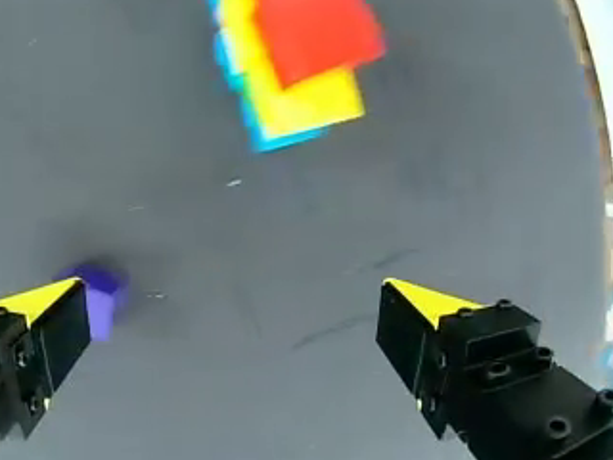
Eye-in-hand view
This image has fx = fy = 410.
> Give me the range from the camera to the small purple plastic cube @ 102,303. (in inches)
That's 7.1 inches.
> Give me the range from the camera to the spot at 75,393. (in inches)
That's 8.4 inches.
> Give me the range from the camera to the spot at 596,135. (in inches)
That's 11.5 inches.
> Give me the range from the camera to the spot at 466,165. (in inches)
That's 10.0 inches.
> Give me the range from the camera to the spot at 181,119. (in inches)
That's 8.1 inches.
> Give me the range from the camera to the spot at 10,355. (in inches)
That's 2.5 inches.
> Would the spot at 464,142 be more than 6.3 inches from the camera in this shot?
yes
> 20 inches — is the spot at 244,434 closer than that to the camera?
yes
